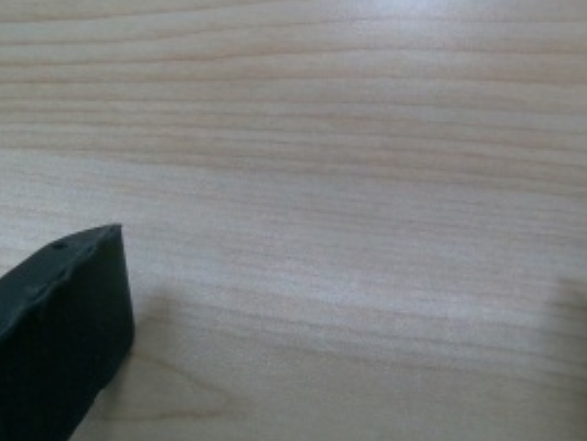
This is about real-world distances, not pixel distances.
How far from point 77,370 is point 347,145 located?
7.5 centimetres

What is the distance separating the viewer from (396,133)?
0.391 feet

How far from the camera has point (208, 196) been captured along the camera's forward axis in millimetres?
115

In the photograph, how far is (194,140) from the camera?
0.400 feet

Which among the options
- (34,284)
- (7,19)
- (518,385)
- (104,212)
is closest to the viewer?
(34,284)

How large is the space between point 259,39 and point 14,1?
0.074 m

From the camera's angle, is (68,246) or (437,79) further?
(437,79)

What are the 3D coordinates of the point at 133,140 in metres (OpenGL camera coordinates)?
(-0.039, 0.020, -0.123)

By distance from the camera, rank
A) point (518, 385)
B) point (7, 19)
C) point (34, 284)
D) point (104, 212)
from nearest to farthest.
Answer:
point (34, 284), point (518, 385), point (104, 212), point (7, 19)

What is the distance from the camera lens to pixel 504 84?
0.124 meters

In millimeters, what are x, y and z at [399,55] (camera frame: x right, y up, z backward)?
(29, 45, -130)

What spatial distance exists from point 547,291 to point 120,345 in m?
0.085

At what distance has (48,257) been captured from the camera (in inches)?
2.98

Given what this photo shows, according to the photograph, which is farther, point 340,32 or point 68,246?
point 340,32

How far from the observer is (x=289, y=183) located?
0.115 m

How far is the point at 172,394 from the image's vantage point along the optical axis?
0.098 m

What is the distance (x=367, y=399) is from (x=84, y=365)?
2.01 inches

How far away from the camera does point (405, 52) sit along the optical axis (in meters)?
0.130

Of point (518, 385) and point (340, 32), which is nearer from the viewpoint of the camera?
point (518, 385)

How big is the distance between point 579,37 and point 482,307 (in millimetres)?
85

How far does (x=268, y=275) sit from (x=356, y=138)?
0.132 feet

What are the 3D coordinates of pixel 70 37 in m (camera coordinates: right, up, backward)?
(-0.062, 0.051, -0.139)

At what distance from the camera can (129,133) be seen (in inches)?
4.88
